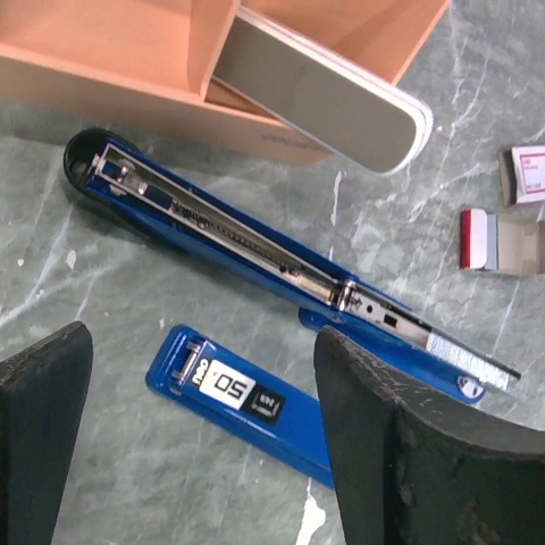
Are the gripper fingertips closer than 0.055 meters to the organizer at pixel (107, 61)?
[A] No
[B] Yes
A
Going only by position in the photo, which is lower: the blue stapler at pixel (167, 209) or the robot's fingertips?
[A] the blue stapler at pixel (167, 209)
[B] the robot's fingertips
B
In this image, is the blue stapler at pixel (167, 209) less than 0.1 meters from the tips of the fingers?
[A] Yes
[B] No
A
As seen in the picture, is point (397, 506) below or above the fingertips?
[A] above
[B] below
B
